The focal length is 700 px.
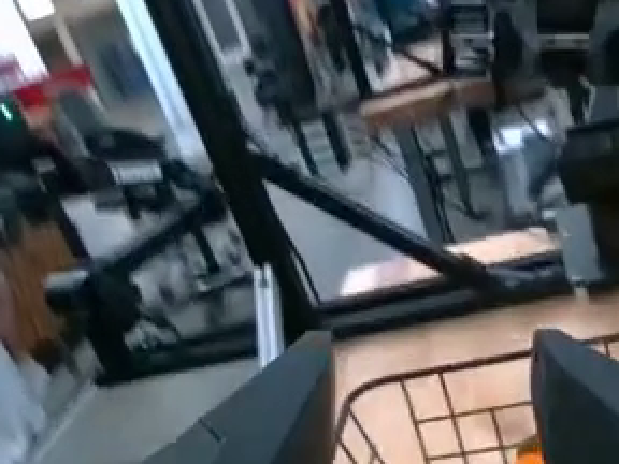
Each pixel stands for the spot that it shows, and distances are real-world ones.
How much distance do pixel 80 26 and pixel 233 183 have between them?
3450 millimetres

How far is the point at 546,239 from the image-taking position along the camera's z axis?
31.97 inches

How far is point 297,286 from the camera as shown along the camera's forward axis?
2.561 ft

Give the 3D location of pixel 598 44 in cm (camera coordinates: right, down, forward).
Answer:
(20.3, -13.2, 47.2)

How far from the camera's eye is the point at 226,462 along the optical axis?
0.214 feet

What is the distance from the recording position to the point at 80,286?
0.861m

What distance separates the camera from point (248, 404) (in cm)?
7.9

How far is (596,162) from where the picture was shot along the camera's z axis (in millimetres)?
638

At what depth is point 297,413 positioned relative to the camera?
7.5 centimetres

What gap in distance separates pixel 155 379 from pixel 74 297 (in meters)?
0.139

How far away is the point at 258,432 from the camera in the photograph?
2.80 inches

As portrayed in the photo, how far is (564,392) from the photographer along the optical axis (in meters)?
0.094

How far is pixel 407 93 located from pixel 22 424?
2.036m

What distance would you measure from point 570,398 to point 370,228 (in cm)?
64.9

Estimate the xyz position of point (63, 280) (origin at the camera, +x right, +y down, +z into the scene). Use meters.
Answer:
(-0.292, 0.058, 0.871)

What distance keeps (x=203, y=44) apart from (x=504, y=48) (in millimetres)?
296

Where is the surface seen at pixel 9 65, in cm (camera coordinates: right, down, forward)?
(-145.8, -81.7, 359.1)
